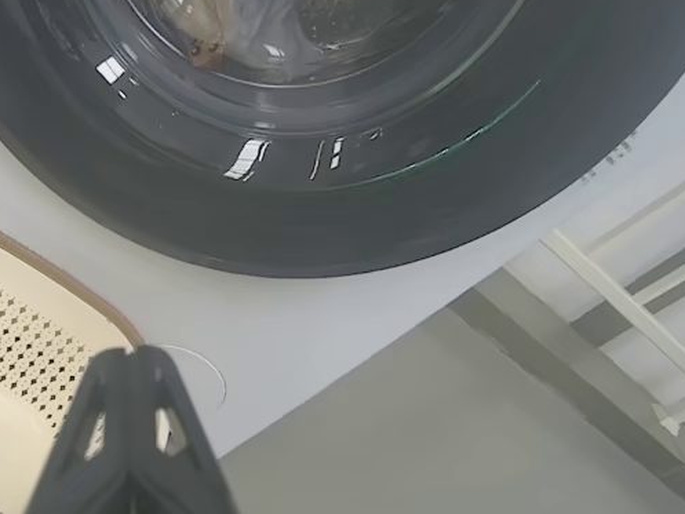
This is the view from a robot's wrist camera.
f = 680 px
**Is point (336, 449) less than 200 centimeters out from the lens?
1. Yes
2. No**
1. Yes

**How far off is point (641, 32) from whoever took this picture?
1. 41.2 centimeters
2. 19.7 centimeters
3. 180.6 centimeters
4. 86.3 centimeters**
1. 41.2 centimeters

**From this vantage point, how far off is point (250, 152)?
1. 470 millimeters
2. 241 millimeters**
1. 470 millimeters

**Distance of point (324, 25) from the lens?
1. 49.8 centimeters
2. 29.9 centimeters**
1. 49.8 centimeters

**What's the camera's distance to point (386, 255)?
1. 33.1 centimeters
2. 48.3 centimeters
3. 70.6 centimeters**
2. 48.3 centimeters

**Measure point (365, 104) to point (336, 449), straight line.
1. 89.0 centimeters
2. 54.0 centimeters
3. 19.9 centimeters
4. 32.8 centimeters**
2. 54.0 centimeters

